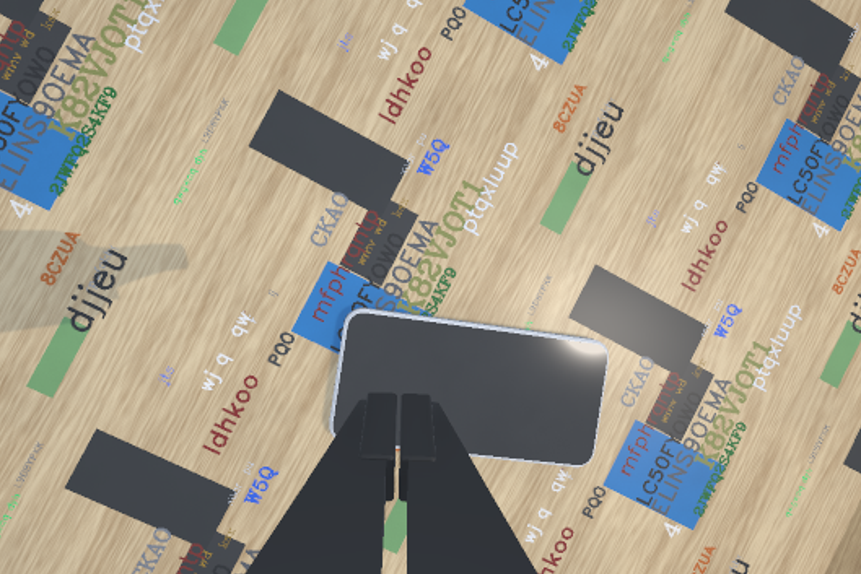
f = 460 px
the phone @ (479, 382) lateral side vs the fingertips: Right
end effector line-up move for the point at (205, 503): 108 millimeters left, then 140 millimeters down
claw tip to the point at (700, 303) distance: 252 millimeters
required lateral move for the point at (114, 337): Left
